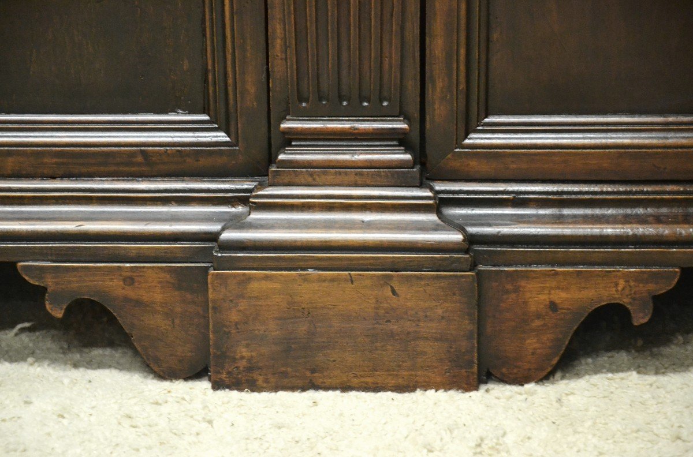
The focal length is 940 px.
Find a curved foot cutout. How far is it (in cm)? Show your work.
Position in the image: (552, 311)
Endpoints: (479, 337), (677, 268)
Size in pixels = sqrt((677 - 479)^2 + (337 - 268)^2) = 210 px
Actual size ≈ 15.5 cm
Depth = focal length * actual size / size in pixels = 940 * 15.5 / 210 = 69.4 cm
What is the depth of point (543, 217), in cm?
71.6
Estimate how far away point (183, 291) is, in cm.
70.3
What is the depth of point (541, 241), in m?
0.704
